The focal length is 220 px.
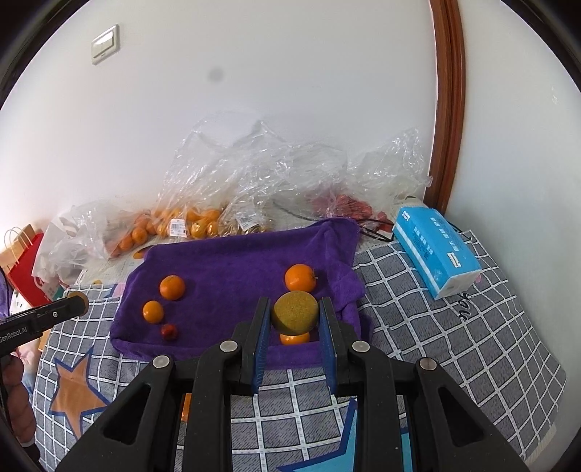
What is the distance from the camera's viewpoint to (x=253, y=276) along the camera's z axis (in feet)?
1.11

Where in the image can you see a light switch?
(105, 44)

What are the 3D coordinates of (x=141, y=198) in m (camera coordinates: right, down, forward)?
(-0.389, -0.125, 0.462)

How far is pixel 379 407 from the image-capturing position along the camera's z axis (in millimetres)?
47

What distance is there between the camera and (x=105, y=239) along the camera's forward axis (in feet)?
1.15

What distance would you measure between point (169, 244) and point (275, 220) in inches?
7.92

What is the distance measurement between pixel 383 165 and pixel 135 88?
0.57 m

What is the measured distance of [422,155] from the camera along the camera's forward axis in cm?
37.4

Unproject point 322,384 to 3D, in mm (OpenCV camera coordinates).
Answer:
(30, 150, 212)

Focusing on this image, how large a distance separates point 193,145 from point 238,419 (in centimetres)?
41.8

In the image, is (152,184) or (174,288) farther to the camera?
(152,184)

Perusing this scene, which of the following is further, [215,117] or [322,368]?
[215,117]

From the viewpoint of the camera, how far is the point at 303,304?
108mm

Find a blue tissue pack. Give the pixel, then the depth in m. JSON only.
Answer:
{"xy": [436, 251], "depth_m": 0.266}

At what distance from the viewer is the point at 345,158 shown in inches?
11.91

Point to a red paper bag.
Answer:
(25, 269)

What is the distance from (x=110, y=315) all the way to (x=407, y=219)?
0.53m

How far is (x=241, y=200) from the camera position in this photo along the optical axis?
392mm

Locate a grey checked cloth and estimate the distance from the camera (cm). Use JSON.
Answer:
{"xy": [429, 338], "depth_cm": 22.4}

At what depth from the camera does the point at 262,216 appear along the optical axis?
0.39m

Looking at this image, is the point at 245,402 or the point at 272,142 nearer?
the point at 245,402
